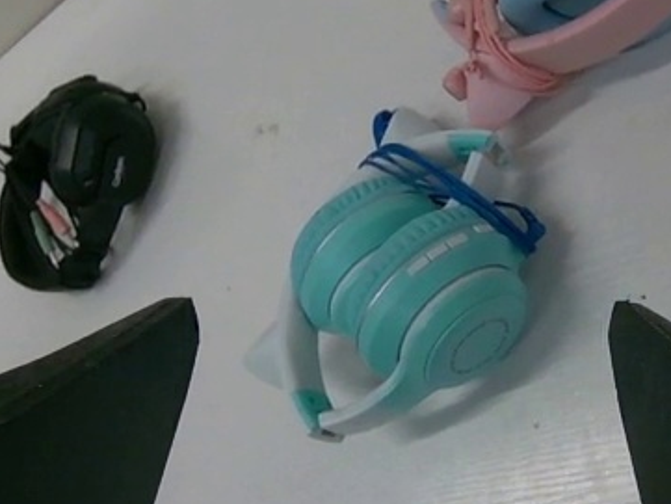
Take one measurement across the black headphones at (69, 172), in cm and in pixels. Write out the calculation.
True size ≈ 13.6 cm
Opposite edges: (41, 104), (104, 256)
Size in pixels = √((104 − 41)² + (256 − 104)²) = 165 px
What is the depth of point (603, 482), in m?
0.322
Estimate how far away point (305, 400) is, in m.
0.352
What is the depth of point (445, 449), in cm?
37.0
